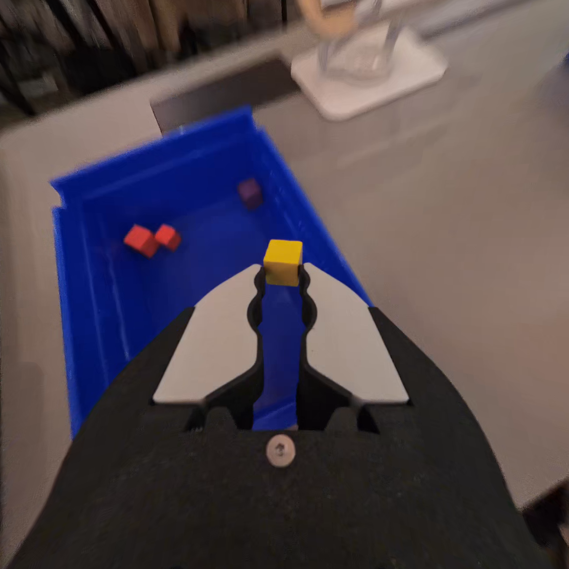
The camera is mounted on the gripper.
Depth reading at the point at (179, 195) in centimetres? 30.2
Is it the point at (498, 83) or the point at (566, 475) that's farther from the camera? point at (498, 83)
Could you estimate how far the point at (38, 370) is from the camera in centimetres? 27.2
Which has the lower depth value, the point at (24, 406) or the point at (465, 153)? point at (24, 406)
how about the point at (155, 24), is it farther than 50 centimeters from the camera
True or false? True.
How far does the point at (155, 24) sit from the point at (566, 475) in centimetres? 184.8
